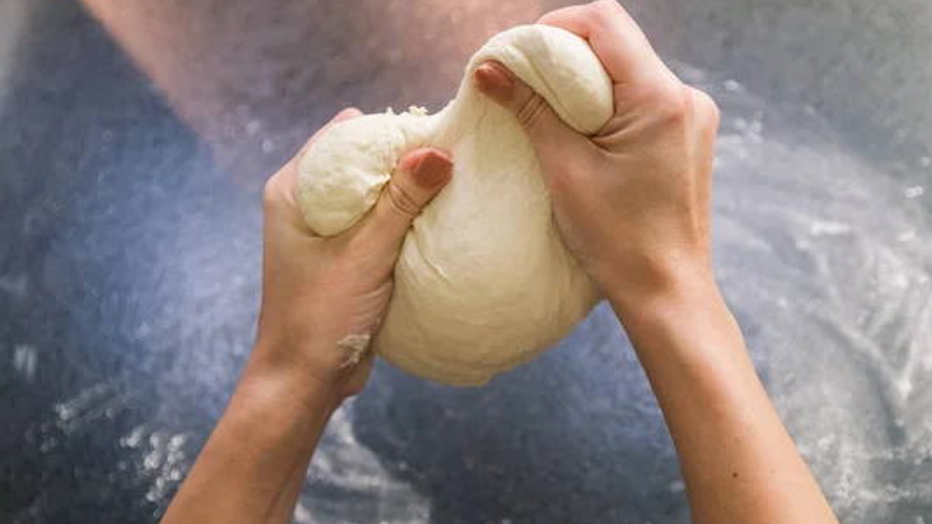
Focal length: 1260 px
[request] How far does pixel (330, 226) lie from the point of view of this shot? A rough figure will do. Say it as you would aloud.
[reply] Sixty-four centimetres.
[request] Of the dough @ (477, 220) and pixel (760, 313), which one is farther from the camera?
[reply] Pixel (760, 313).
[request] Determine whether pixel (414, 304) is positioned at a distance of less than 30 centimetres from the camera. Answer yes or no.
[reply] No.
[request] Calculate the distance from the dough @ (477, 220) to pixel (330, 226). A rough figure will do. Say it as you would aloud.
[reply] Eight centimetres.
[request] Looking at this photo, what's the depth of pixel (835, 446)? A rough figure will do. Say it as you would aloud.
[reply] Seventy-nine centimetres.
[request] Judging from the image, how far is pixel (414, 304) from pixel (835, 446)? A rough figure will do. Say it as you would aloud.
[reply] Thirty centimetres.
